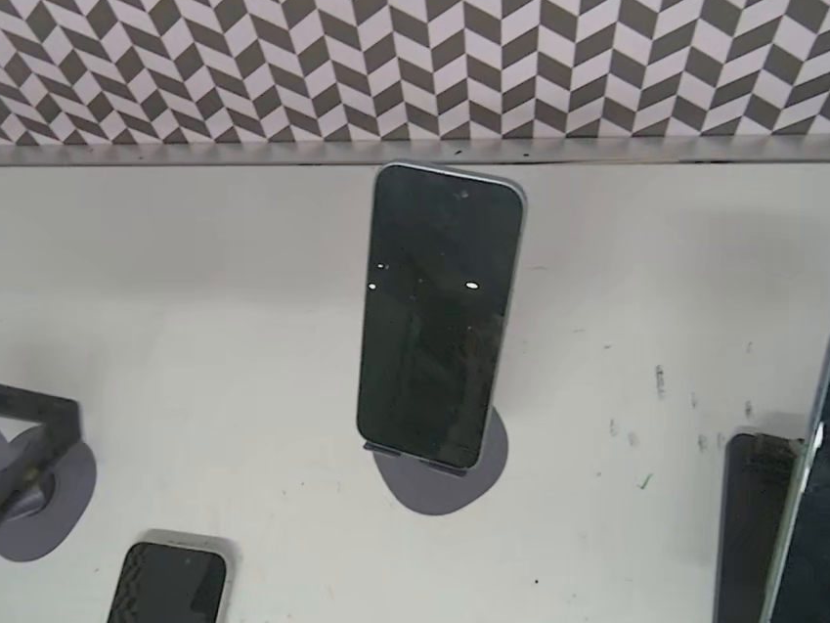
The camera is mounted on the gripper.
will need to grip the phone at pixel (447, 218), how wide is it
0.068 m
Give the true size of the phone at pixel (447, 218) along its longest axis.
0.145 m
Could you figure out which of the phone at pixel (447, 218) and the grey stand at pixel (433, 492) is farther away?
the grey stand
